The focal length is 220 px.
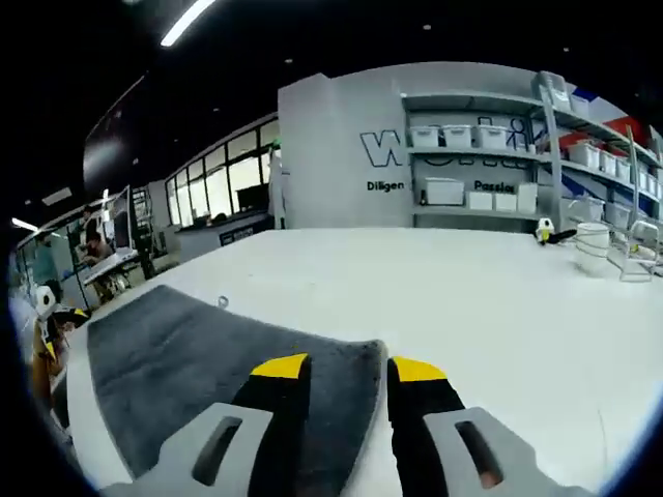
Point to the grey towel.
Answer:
[207,357]

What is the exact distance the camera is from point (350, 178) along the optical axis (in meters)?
2.24

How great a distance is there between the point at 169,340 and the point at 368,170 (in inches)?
87.57

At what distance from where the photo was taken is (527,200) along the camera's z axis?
1079 mm

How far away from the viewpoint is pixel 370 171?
213.8 centimetres

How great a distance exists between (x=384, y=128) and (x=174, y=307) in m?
2.26

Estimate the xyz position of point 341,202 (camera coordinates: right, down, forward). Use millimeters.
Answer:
(-17, -609, 2346)

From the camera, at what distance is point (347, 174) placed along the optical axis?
2.24 m

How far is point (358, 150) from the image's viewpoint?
211.6 cm

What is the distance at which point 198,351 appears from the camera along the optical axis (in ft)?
0.84

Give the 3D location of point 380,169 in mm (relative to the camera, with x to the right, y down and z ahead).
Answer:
(385, -906, 2086)

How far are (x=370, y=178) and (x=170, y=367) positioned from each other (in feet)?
7.38

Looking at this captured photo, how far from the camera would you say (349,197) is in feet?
7.54

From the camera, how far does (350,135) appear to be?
6.875 feet
